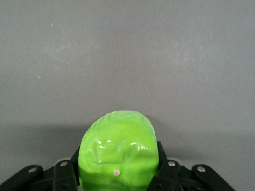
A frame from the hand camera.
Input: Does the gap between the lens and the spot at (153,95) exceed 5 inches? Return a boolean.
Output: True
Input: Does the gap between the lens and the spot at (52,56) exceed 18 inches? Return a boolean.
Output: False
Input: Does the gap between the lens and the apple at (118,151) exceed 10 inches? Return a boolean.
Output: False
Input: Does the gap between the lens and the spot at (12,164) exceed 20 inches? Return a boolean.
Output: False
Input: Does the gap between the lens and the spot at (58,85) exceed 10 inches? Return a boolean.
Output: False
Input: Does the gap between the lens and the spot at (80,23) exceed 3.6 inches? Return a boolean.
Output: True
